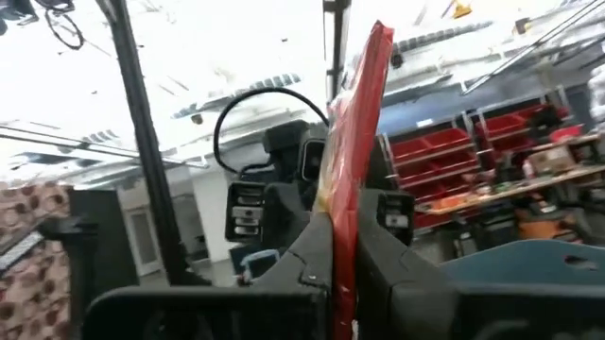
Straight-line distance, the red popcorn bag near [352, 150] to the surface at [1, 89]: 3.70 m.
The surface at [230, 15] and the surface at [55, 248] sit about 2.28 m from each other.
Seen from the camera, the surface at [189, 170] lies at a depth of 4.30 m.
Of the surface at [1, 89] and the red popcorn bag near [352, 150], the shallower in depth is the red popcorn bag near [352, 150].
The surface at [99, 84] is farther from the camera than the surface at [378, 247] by 2.85 m.
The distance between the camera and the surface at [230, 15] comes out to 2.62 m.
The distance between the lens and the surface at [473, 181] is 3.42 m.
